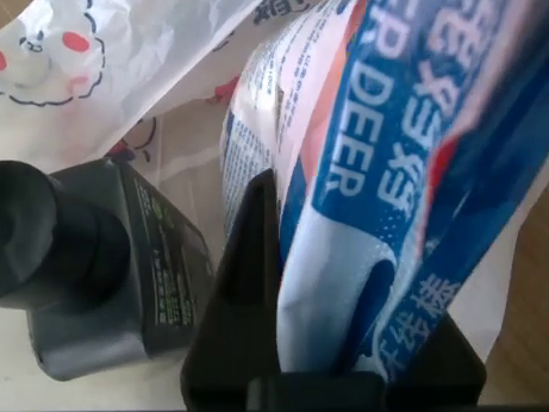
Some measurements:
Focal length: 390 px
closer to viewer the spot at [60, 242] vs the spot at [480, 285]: the spot at [60, 242]
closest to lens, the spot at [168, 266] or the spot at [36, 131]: the spot at [168, 266]
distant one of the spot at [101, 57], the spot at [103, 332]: the spot at [101, 57]
